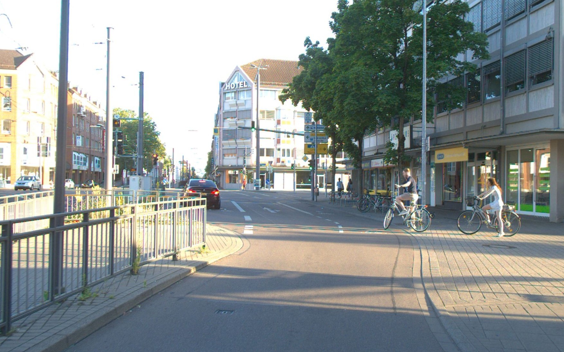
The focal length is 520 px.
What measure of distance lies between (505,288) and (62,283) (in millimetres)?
5873

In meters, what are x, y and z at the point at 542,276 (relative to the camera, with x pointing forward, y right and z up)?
(8.42, 4.25, -1.56)

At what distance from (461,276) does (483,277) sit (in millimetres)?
337

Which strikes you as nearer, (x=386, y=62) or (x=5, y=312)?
(x=5, y=312)

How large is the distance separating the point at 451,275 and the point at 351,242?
174 inches

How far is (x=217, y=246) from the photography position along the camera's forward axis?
36.3ft

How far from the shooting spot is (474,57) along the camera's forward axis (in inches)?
835

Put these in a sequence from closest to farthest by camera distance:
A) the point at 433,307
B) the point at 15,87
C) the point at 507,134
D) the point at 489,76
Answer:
the point at 433,307, the point at 507,134, the point at 489,76, the point at 15,87

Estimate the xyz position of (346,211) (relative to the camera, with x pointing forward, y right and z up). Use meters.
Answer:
(27.15, 3.35, -1.79)

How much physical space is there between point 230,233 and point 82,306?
8389mm

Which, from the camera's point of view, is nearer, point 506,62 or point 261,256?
point 261,256

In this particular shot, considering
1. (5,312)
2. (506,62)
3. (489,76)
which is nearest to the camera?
(5,312)

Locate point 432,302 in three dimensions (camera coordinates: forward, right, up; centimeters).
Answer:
(665, 193, -155)

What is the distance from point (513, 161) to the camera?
23.3m

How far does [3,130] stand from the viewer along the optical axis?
78.1 metres

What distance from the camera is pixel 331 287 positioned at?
7.30 meters

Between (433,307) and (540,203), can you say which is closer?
(433,307)

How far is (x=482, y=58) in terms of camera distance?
21183mm

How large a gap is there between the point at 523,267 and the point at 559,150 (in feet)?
39.5

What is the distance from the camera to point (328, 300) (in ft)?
21.5

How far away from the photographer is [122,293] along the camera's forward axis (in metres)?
6.19

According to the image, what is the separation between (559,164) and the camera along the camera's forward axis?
767 inches

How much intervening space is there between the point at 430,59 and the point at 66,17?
1811 centimetres
